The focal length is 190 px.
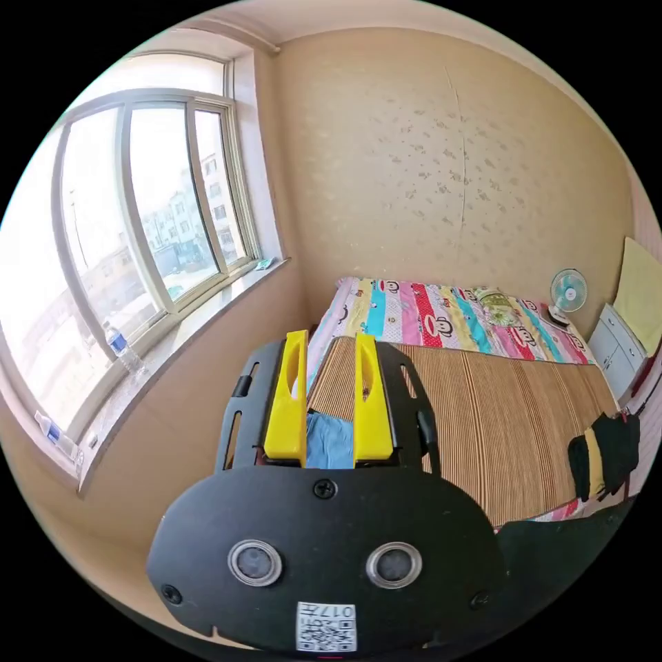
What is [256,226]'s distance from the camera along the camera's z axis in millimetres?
1257

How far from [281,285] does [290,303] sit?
22.3cm

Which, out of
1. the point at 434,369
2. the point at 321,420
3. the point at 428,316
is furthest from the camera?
the point at 428,316

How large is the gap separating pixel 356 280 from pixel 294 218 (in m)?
0.746

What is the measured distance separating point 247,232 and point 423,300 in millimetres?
1405

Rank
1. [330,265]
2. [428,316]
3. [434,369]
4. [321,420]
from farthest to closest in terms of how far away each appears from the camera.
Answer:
[330,265] > [428,316] > [434,369] > [321,420]

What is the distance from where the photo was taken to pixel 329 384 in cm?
81.1

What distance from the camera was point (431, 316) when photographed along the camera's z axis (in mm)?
1155

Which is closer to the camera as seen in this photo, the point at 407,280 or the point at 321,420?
the point at 321,420

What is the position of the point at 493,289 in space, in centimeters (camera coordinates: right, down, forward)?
(133.7, -41.0, 127.1)

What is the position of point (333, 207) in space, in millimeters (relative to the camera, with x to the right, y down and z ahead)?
(-5, -1007, 1306)

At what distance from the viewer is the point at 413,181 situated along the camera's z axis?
1.045m

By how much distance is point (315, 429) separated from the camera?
580mm

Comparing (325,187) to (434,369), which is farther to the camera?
(325,187)

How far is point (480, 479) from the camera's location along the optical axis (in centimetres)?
43.4

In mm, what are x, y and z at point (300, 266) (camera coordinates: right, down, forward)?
(-308, -653, 1684)

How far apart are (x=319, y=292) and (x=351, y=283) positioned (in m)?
0.378

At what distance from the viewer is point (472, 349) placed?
905 mm

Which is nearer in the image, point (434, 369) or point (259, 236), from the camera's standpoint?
point (434, 369)

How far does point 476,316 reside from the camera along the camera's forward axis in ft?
3.744

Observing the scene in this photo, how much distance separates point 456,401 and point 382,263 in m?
1.194

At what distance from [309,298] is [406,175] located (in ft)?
4.475

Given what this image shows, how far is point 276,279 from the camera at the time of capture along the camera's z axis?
138.2 centimetres
